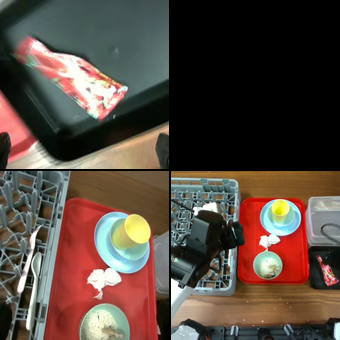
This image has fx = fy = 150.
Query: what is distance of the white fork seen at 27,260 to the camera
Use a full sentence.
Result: The camera is separated from the white fork seen at 27,260 by 33.6 cm.
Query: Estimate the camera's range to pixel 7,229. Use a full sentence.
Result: Pixel 7,229 is at a depth of 34.8 cm.
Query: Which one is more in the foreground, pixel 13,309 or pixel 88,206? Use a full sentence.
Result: Comparing pixel 13,309 with pixel 88,206, the nearer to the camera is pixel 13,309.
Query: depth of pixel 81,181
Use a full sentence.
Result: Seen from the camera, pixel 81,181 lies at a depth of 47.1 cm.
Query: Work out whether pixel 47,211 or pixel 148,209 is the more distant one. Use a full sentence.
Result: Depth comparison of pixel 47,211 and pixel 148,209: the farther is pixel 148,209.
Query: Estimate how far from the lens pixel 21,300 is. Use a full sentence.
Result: In this image, the depth of pixel 21,300 is roughly 32.0 cm.
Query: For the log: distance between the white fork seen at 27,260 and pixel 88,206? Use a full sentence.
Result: The distance of the white fork seen at 27,260 from pixel 88,206 is about 23.5 cm.
